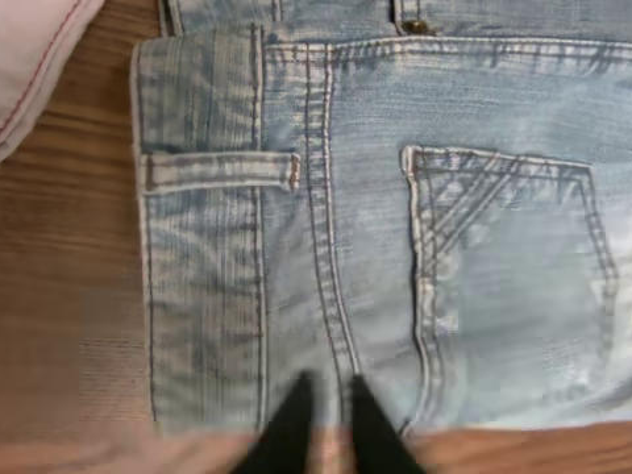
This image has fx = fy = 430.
lens-to-denim at (x=489, y=225) distance - 22 centimeters
proximity winner the spot at pixel (x=171, y=208) vs the spot at pixel (x=464, y=278) - the spot at pixel (x=171, y=208)
farthest of the spot at pixel (x=195, y=125) and the spot at pixel (x=37, y=425) - the spot at pixel (x=37, y=425)
the spot at pixel (x=381, y=250) ↔ the denim at (x=489, y=225) distance - 6 centimeters
the spot at pixel (x=601, y=443)/the spot at pixel (x=373, y=148) closer to camera - the spot at pixel (x=373, y=148)
the spot at pixel (x=381, y=250) z distance from camera - 21 centimeters
